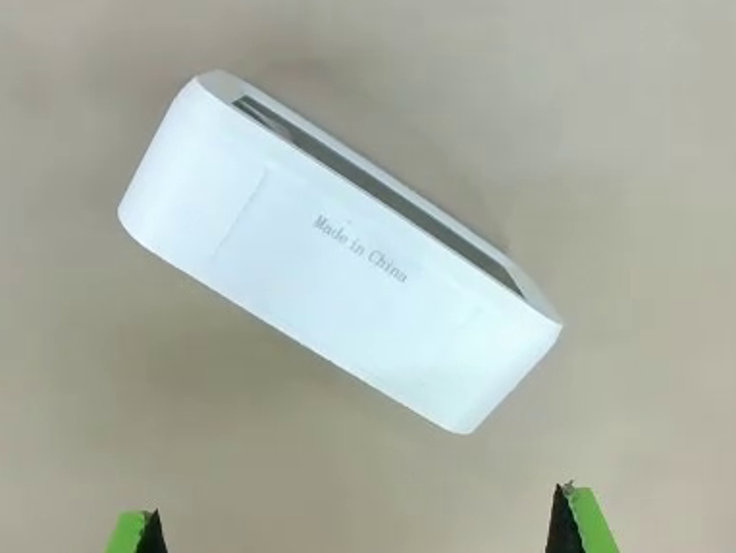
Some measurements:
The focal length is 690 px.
From the lens, pixel (x=160, y=147) is about 7.3 inches away.
Of pixel (x=534, y=453) and pixel (x=349, y=62), the one nearer the lens is pixel (x=349, y=62).
The distance from the camera to pixel (x=31, y=87) is 9.4 inches.
The distance from pixel (x=447, y=490) to pixel (x=31, y=87) is 9.6 inches.
As far as I can tell, pixel (x=43, y=133) is 9.7 inches from the camera.
